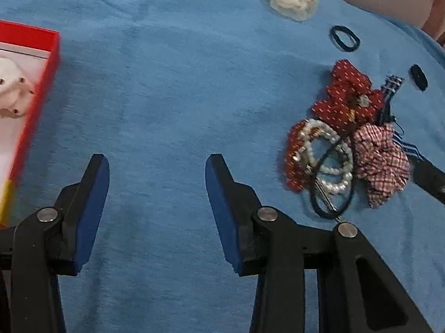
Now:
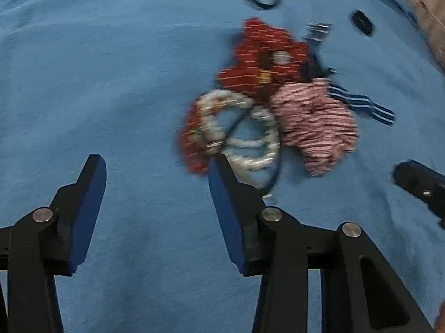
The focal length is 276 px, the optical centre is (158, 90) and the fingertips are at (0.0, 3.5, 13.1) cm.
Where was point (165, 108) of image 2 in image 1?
[271, 129]
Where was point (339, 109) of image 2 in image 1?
[399, 154]
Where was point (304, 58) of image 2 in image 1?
[379, 105]
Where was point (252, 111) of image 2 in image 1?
[337, 143]
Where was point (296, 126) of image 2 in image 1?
[368, 162]
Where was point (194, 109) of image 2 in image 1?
[295, 134]
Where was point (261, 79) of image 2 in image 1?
[347, 117]
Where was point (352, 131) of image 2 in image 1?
[405, 174]
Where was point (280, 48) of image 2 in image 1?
[363, 92]
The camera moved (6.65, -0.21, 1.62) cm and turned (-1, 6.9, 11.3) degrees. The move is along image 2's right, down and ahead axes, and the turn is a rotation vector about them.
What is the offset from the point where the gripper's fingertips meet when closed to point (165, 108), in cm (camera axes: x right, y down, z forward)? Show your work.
Same point in image 1: (271, 129)
Lens distortion: too large to triangulate
Depth ≈ 20.6 cm
Right of the camera = (x - centre x) * depth / focal length = (165 - 158) * 20.6 / 276 = 0.5 cm
Down from the camera = (y - centre y) * depth / focal length = (108 - 90) * 20.6 / 276 = 1.3 cm
Offset = (right, down, depth) - fingertips = (0.5, 1.3, 20.6) - (0.0, 3.5, 13.1) = (0.5, -2.2, 7.5) cm
Between the fingers? no
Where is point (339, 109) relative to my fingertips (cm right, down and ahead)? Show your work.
Same point in image 1: (399, 154)
Lens distortion: too large to triangulate
Depth ≈ 19.8 cm
Right of the camera ≈ 15.4 cm
Down from the camera ≈ 1.6 cm
Offset = (right, down, depth) - fingertips = (15.4, 1.6, 19.8) - (0.0, 3.5, 13.1) = (15.4, -1.9, 6.7) cm
Between the fingers? no
